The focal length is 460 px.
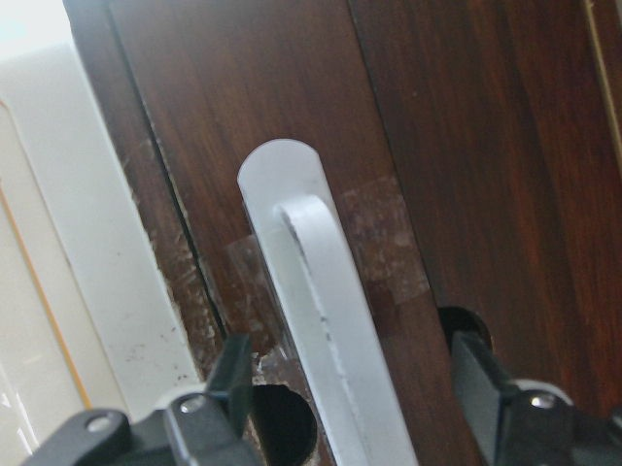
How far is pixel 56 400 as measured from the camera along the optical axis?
0.159 m

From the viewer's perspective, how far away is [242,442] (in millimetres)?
82

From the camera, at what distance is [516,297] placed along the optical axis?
0.611 feet

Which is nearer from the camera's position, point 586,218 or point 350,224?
point 350,224

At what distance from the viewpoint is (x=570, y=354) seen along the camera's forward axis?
0.194 metres

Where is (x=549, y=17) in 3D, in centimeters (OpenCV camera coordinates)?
(9.2, -8.5, 18.1)

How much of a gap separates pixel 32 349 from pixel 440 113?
170 mm

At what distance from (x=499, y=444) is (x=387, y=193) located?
9.3 cm

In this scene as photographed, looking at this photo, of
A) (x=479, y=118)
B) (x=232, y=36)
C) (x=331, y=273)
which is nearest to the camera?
(x=331, y=273)

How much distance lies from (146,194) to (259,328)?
0.061m

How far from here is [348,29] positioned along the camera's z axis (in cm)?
16.5

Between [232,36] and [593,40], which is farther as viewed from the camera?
[593,40]

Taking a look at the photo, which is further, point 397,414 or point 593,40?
point 593,40

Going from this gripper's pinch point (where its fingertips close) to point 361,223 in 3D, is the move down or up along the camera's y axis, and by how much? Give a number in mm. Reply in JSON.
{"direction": "up", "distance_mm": 41}

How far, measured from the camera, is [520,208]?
184mm

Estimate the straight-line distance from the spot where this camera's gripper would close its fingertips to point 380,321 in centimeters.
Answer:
2.0

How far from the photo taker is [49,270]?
6.12 inches

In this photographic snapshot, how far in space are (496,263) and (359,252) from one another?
5.8 cm

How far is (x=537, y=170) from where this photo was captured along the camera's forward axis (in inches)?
7.26

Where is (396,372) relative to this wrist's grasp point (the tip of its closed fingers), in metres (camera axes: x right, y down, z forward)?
(0.019, 0.016, 0.018)

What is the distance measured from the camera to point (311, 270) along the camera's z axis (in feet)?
0.431

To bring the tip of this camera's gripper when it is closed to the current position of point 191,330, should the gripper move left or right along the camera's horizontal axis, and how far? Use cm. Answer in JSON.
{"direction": "left", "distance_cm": 5.6}

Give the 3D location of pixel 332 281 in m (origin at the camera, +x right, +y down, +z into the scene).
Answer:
(0.004, 0.015, 0.132)

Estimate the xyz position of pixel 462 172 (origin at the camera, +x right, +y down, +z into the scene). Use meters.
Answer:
(0.056, -0.023, 0.178)

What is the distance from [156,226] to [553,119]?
0.524 feet

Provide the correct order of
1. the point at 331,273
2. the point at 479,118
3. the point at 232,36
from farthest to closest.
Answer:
the point at 479,118
the point at 232,36
the point at 331,273

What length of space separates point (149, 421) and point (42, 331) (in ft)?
0.252
